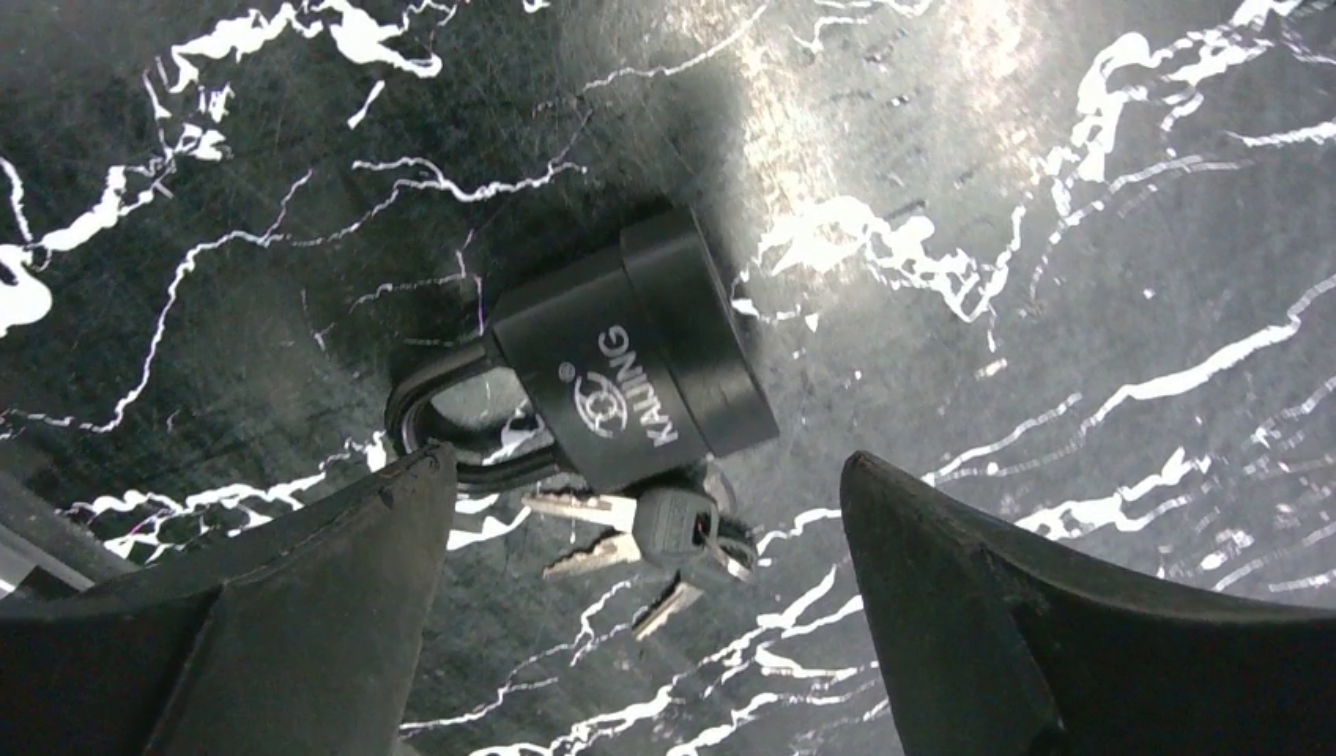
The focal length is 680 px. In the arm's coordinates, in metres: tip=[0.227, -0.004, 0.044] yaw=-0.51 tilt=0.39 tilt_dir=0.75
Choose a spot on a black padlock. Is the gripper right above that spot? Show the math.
Black padlock: pixel (630, 370)
Where the gripper would land: (641, 447)
Offset right in the image: about -0.001 m
Offset up in the image: about 0.021 m
Image right, in the arm's axes = (cos(yaw), sin(yaw)) = (cos(-0.51), sin(-0.51)) = (0.873, -0.488)
Image up, in the arm's axes = (-sin(yaw), cos(yaw)) = (0.488, 0.873)
Move = offset right * image right + offset up * image up = -0.001 * (0.873, -0.488) + 0.021 * (0.488, 0.873) = (0.009, 0.019) m
Goal = tip + move = (0.227, -0.004) + (0.009, 0.019) = (0.236, 0.015) m
Length of the move = sqrt(0.009^2 + 0.019^2) = 0.021 m
Lined up (within 0.02 m)? 0.021 >= 0.02, so no
